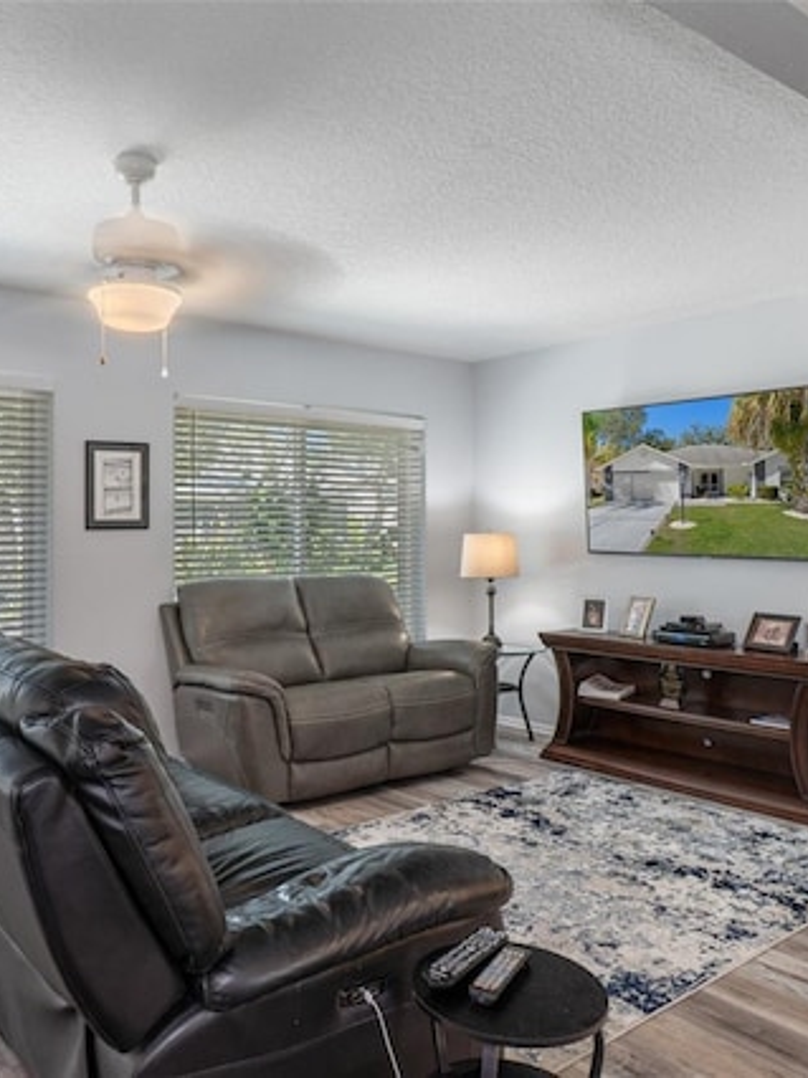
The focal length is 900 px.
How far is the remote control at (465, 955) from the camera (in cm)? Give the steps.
Edges: (426, 985), (504, 932)
True span parallel to the image plane ≈ 15.9 cm
Span in the image = √((504 - 426)² + (985 - 932)²) = 94 px
Distance = focal length · true span / span in the image = 900 · 15.9 / 94 = 152.2 cm
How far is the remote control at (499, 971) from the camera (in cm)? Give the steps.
Edges: (522, 945), (475, 1004)
True span parallel to the image plane ≈ 12.2 cm
Span in the image = √((522 - 475)² + (1004 - 945)²) = 75 px
Distance = focal length · true span / span in the image = 900 · 12.2 / 75 = 146.4 cm
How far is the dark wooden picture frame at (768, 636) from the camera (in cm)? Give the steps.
Edges: (746, 631), (798, 636)
True span parallel to the image plane ≈ 24.4 cm
Span in the image = √((798 - 746)² + (636 - 631)²) = 52 px
Distance = focal length · true span / span in the image = 900 · 24.4 / 52 = 422.3 cm
